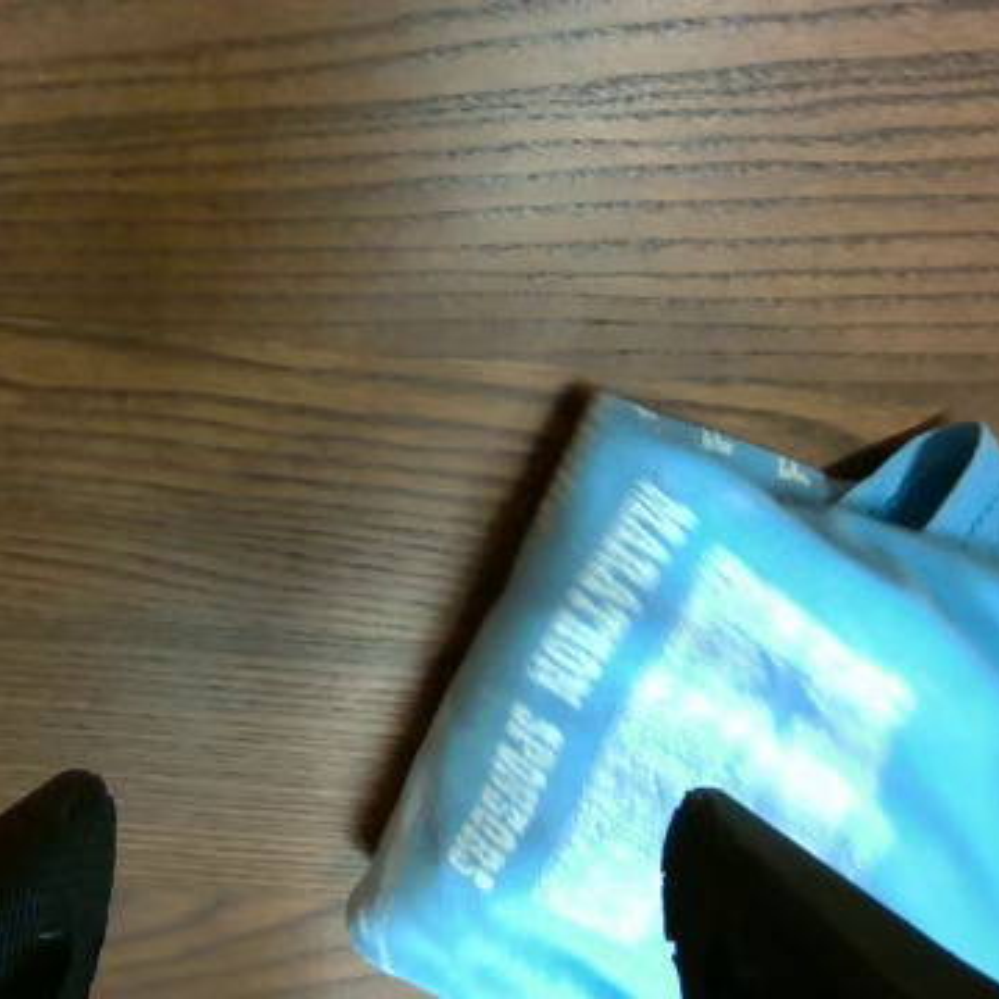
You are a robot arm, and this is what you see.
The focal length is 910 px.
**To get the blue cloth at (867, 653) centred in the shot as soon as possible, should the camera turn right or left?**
right

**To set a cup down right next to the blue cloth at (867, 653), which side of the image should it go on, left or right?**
right

